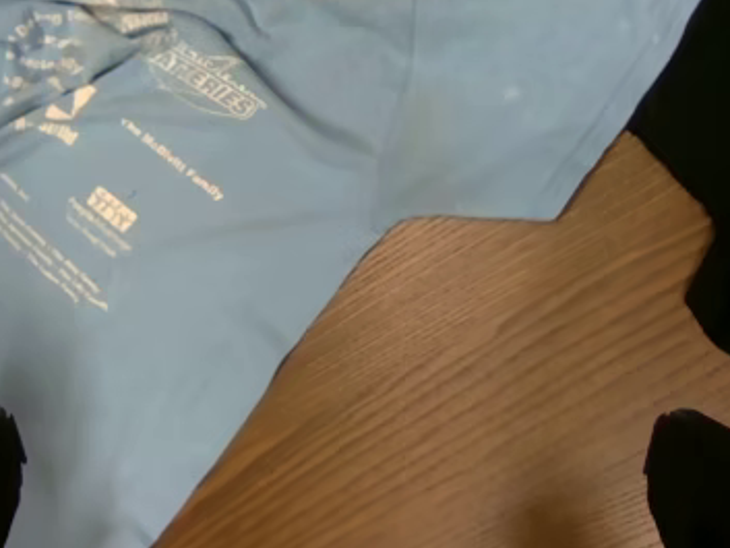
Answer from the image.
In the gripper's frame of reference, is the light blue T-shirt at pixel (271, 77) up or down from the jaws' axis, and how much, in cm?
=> 4.6 cm down
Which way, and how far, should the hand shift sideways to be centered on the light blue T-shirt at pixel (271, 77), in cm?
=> 4.5 cm left
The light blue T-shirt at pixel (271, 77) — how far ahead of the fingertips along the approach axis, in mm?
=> Approximately 384 mm
